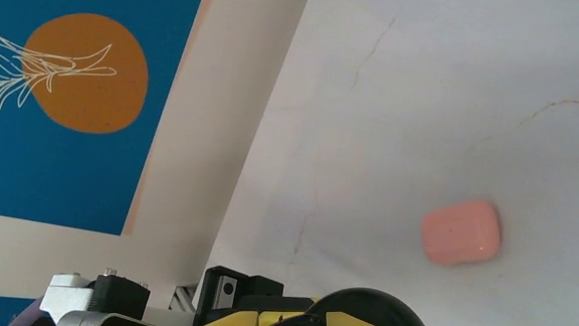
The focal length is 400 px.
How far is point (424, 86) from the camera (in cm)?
37.6
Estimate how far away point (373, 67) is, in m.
0.44
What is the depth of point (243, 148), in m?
0.69
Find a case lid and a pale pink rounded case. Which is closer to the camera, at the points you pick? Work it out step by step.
Case lid: pixel (380, 312), depth ≈ 11.9 cm
Pale pink rounded case: pixel (461, 232), depth ≈ 29.1 cm
Comparison: 11.9 < 29.1
Closer: case lid
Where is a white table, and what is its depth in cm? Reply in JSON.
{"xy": [491, 71], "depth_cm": 32.5}
